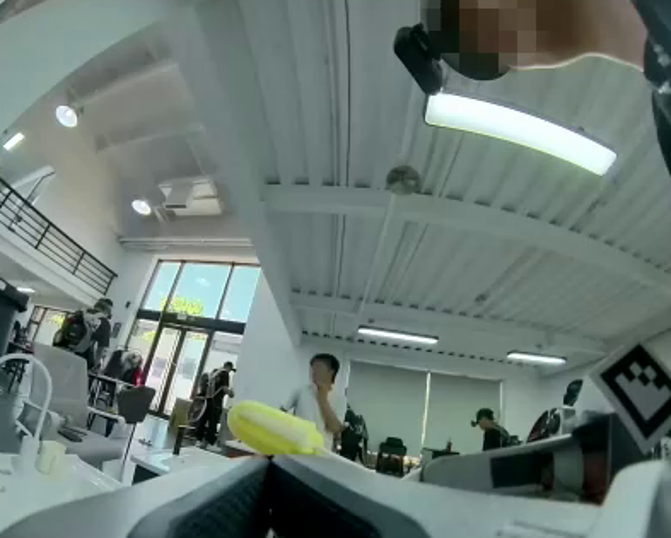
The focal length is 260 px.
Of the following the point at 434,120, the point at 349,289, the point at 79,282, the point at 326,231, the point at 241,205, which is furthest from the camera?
the point at 79,282

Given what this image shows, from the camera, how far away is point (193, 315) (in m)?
5.450

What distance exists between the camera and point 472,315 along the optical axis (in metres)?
3.679

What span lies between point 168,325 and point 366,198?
18.371 ft

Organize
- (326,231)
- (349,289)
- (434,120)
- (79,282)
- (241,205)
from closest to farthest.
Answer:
(434,120) → (241,205) → (326,231) → (349,289) → (79,282)

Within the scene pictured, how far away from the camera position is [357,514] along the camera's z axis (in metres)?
0.051

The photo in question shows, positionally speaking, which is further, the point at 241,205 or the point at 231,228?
the point at 231,228

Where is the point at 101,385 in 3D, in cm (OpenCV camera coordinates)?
(-272.6, 128.7, 201.0)

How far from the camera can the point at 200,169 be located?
5098mm

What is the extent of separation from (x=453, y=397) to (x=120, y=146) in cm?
896.7

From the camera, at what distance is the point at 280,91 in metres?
1.495

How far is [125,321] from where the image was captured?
192.85 inches

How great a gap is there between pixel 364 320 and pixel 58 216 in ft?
22.282

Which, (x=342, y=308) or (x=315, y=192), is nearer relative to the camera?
(x=315, y=192)

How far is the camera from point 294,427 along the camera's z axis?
0.182 meters

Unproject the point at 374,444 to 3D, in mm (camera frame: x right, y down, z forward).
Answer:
(928, 3304, 4352)

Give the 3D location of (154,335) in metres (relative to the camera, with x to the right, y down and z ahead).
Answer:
(-4.295, 1.477, 5.012)

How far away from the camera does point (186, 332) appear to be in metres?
5.226

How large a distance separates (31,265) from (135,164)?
3.276 metres

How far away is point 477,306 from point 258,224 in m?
2.968

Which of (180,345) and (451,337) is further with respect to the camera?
(180,345)

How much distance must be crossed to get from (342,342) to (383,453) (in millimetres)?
2316

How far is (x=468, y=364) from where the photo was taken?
5.267m
